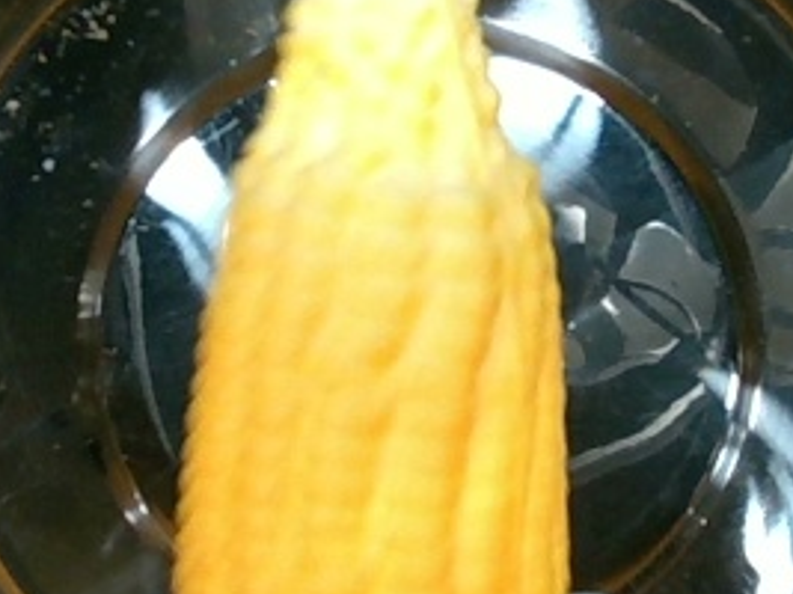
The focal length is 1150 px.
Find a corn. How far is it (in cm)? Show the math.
Pixel: (369, 547)
Edges: (195, 395), (564, 398)
Size in the image = sqrt((564 - 195)^2 + (398 - 395)^2) = 369 px
True size: about 4.7 cm
Depth = focal length * true size / size in the image = 1150 * 4.7 / 369 = 14.6 cm
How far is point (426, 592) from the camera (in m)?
0.137
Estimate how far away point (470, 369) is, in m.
0.140
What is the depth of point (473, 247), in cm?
14.1
